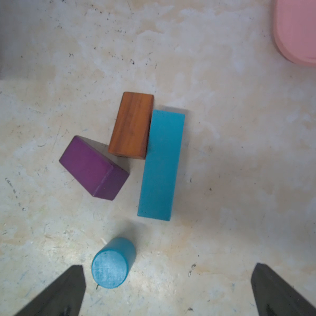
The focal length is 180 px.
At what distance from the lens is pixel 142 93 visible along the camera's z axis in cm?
17.1

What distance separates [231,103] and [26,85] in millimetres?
201

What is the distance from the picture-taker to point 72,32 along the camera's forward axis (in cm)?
18.8

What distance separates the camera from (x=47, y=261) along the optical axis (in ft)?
0.553

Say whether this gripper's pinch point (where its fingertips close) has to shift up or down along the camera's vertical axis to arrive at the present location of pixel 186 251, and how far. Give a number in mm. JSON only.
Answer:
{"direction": "down", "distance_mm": 26}

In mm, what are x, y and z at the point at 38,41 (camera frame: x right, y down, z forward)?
(-117, -106, 190)

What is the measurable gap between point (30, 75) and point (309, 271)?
31.8 cm

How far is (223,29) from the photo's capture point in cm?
17.7

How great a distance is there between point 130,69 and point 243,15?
0.123 metres

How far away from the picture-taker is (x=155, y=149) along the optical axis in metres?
0.157

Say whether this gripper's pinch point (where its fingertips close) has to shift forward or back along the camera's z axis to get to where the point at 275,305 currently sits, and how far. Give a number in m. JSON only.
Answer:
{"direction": "back", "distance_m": 0.026}

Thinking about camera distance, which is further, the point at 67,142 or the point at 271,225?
the point at 67,142

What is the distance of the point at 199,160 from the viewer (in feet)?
0.547

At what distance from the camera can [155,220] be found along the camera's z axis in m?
0.165

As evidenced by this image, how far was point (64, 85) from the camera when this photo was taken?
184 mm

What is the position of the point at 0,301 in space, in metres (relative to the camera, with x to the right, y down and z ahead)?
(-0.146, 0.125, 0.168)

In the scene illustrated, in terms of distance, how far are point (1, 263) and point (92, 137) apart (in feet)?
0.455

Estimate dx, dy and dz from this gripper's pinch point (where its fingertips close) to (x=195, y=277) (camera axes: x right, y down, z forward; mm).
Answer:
(28, 48, 65)

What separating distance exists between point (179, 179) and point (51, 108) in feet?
0.462

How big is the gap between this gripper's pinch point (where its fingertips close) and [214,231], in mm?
82

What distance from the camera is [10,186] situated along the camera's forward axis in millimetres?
178

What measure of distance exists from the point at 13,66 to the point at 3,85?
0.020 meters

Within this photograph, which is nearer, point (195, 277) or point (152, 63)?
point (195, 277)

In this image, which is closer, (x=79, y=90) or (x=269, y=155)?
(x=269, y=155)

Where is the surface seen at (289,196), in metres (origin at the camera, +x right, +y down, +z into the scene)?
(0.124, 0.034, 0.157)
